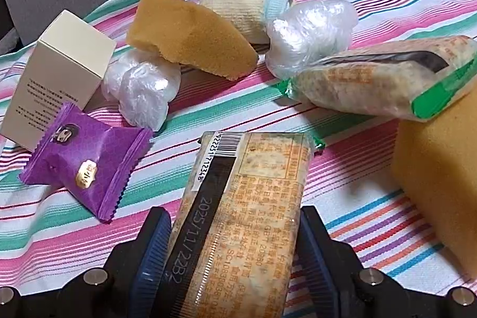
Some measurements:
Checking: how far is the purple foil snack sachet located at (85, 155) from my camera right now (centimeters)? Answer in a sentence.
That's 14.7cm.

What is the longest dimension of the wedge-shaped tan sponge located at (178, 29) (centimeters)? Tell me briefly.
About 8.0cm, I think.

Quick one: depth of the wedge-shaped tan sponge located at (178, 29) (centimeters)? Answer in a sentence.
It's 16.3cm away.

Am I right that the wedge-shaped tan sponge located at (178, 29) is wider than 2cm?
Yep

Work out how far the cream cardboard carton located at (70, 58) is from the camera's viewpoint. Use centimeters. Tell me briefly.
Estimated at 17.3cm.

